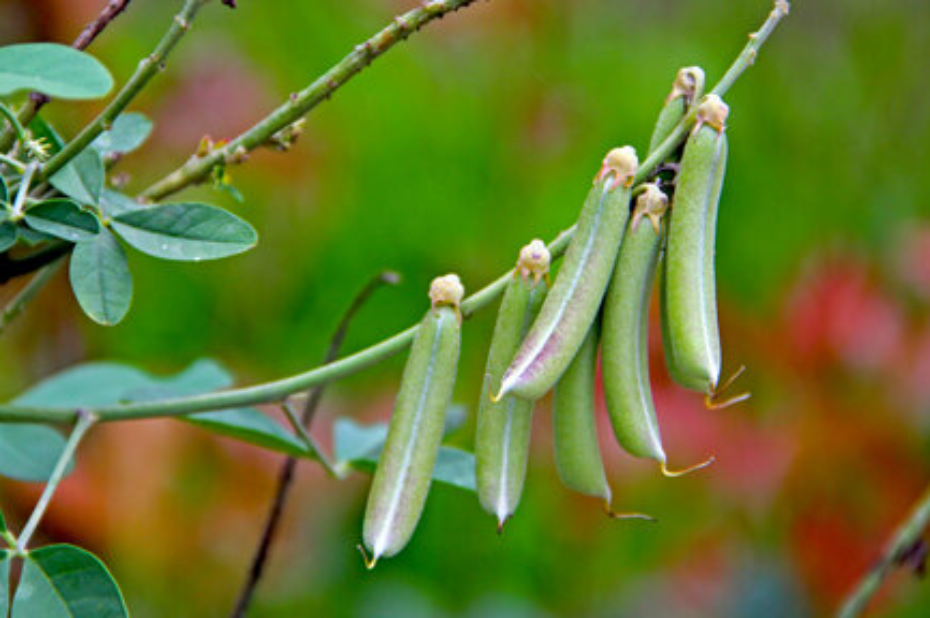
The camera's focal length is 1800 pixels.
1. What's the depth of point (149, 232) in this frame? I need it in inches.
The camera is 9.9 inches from point (149, 232).
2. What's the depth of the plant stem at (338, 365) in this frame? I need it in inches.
The camera is 9.6 inches from the plant stem at (338, 365).
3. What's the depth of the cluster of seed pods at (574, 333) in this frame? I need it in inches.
The camera is 9.2 inches from the cluster of seed pods at (574, 333).
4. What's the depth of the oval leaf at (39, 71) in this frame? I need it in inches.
The camera is 9.4 inches from the oval leaf at (39, 71).
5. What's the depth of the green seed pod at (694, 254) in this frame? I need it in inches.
The camera is 9.3 inches from the green seed pod at (694, 254).
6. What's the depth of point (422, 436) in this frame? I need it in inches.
The camera is 9.3 inches from point (422, 436).
